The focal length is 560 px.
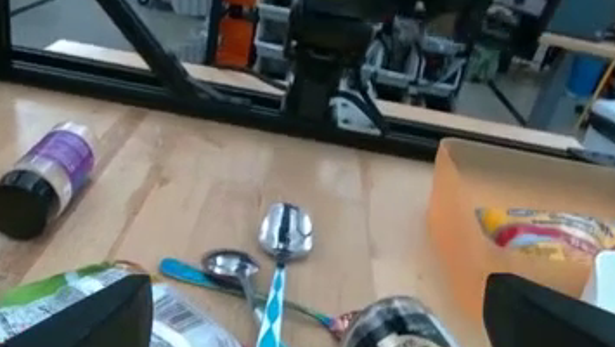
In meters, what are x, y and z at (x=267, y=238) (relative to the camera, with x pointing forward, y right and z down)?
(0.426, -0.031, 0.050)

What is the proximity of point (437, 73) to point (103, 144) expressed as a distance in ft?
6.271

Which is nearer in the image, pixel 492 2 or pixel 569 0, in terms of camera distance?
pixel 492 2

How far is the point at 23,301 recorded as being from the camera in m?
0.284

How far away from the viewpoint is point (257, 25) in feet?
8.001

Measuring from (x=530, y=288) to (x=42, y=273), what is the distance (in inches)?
13.05

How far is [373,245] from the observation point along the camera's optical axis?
0.463 meters

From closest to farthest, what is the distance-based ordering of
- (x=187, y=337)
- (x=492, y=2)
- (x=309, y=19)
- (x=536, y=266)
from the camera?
(x=187, y=337)
(x=492, y=2)
(x=536, y=266)
(x=309, y=19)

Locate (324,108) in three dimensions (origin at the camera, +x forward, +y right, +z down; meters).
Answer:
(0.627, 0.018, -0.071)

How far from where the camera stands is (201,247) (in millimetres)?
411

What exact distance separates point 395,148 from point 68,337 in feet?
1.897

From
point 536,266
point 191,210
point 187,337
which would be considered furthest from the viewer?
point 191,210

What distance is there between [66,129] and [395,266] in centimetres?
28.3

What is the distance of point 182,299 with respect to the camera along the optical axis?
306 mm

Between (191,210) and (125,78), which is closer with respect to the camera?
(191,210)

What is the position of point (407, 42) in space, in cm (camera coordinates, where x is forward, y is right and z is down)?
(222.9, 38.3, -50.3)

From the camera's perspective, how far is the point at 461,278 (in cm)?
41.1

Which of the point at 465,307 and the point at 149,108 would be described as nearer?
the point at 465,307

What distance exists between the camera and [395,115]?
0.746 metres

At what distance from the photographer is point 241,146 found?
0.583m

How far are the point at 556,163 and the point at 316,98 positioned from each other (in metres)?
0.248

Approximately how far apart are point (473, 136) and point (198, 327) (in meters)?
0.494

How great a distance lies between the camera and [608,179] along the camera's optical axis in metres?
0.553
